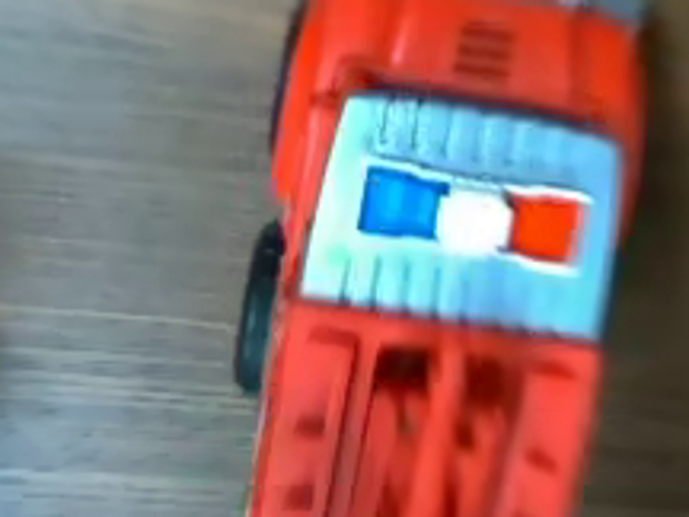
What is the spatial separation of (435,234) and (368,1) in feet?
0.129

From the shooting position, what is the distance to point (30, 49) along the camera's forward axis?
0.205m

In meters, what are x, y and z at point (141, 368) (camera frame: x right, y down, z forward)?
(-0.040, 0.022, 0.223)

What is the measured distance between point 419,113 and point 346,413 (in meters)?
0.043

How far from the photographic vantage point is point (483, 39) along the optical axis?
0.150 meters

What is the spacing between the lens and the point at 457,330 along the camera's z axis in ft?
0.472

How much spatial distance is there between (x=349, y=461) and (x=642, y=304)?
90 mm

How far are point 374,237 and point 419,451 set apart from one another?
0.101ft

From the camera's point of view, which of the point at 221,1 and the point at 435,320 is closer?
the point at 435,320

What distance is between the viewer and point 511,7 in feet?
0.511

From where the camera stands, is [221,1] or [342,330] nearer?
[342,330]

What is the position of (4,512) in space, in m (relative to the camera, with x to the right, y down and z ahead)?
(-0.069, 0.052, 0.234)

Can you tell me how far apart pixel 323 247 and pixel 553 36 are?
48 mm

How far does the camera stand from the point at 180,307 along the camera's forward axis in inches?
8.60

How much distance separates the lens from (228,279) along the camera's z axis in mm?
216

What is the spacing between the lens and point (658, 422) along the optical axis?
22.0cm

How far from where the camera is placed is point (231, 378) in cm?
22.2

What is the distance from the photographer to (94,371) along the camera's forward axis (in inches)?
8.80

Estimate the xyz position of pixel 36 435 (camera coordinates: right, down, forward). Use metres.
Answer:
(-0.062, 0.036, 0.228)
